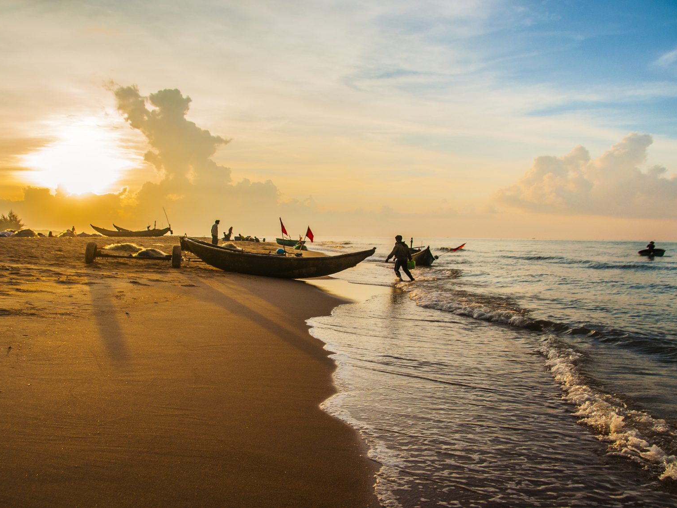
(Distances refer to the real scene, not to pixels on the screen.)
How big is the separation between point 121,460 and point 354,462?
1594 millimetres

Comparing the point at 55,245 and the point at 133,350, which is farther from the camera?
the point at 55,245

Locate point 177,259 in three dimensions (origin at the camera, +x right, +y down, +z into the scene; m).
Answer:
(-6.29, 0.24, 16.34)

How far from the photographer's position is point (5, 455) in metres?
2.62

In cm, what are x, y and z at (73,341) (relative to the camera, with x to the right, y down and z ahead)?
(-335, 111, 525)

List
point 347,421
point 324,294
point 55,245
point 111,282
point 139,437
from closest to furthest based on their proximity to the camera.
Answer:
point 139,437 → point 347,421 → point 111,282 → point 324,294 → point 55,245

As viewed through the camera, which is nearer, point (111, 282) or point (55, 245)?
point (111, 282)

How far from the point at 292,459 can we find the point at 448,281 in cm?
1937

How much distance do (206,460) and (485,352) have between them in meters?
5.52

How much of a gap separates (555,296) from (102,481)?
1630cm

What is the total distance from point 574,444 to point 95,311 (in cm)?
703

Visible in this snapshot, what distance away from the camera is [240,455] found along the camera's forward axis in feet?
9.78

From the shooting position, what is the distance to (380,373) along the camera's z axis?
555 cm

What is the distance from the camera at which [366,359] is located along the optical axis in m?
6.25

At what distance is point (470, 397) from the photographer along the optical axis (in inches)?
190

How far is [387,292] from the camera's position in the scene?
15883mm

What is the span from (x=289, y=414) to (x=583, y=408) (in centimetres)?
320

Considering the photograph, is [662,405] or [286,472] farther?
[662,405]

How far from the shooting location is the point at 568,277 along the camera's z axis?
25.3 m

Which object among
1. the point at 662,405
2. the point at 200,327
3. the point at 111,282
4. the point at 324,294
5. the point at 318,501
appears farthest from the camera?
the point at 324,294

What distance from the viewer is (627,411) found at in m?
4.66

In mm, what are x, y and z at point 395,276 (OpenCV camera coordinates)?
(3142, 1259, 23808)

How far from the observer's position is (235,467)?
2.82 m
